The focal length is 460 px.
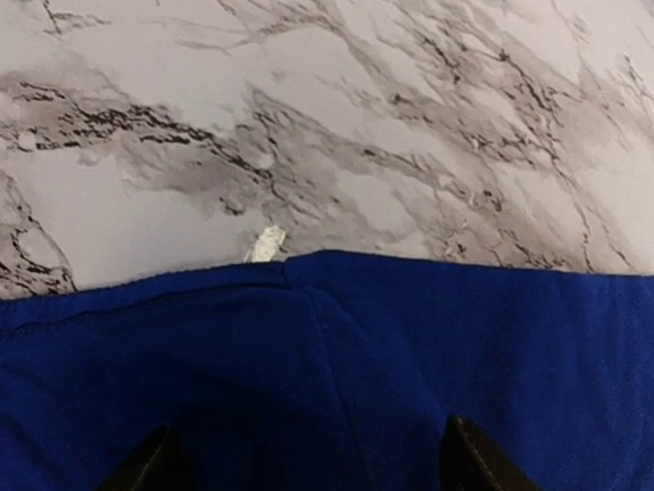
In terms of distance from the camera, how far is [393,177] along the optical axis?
13.0cm

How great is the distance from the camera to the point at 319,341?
105 mm

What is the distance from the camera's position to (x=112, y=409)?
92 mm

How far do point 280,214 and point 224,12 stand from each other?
0.066 m

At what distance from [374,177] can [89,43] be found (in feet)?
0.306

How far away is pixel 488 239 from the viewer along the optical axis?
136 millimetres

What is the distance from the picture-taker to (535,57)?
0.526ft

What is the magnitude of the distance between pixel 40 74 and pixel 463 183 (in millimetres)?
131

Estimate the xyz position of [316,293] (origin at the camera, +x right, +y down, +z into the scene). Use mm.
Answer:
(-2, 11, 108)

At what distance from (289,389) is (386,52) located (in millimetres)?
106

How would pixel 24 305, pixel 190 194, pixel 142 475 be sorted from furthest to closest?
pixel 190 194
pixel 24 305
pixel 142 475

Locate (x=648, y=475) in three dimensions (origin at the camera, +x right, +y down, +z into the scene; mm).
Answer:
(128, 93, 136)

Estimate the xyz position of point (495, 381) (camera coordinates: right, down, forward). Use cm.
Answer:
(4.8, 3.9, 12.1)

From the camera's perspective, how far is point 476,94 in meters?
0.146

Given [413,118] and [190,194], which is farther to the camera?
[413,118]

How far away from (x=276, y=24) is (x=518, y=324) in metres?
0.117

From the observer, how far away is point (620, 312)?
14.3 cm

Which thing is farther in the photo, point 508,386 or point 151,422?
point 508,386

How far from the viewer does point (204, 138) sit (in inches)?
4.60

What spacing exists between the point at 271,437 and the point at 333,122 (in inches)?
3.38

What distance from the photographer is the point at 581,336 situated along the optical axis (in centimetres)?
13.4

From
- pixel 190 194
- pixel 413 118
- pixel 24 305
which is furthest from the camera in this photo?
pixel 413 118
